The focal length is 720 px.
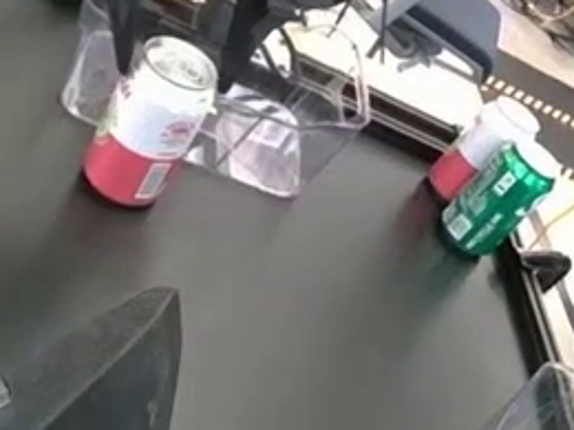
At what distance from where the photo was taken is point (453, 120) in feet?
3.024

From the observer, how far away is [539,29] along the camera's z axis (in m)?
5.066

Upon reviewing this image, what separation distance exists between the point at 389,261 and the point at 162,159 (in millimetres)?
259

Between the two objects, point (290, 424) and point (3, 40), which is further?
point (3, 40)

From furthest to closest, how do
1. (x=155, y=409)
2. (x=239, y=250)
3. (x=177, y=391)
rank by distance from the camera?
(x=239, y=250), (x=177, y=391), (x=155, y=409)

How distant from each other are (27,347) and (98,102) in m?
0.235

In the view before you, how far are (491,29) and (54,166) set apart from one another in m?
2.229

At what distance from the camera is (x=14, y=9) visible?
2.205 ft

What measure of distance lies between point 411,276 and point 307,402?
0.690ft

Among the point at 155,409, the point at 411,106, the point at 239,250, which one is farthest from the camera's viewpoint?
the point at 411,106

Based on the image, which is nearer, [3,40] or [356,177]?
[3,40]

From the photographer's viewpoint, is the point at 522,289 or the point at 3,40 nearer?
the point at 3,40

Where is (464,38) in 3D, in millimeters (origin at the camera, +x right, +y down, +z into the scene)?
(587, -582, 2336)

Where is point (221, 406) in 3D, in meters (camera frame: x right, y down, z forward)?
(-0.042, 0.127, 0.482)

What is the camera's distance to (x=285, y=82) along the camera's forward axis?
2.179 ft

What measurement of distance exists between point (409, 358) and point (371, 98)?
353 mm

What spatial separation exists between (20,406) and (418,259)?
26.17 inches

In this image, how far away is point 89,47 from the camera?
565mm

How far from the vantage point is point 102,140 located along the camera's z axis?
1.763 ft

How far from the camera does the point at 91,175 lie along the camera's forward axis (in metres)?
0.556

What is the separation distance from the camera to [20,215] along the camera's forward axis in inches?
20.10

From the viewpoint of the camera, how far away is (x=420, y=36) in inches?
93.55

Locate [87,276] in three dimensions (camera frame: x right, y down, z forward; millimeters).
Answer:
(-137, 42, 502)
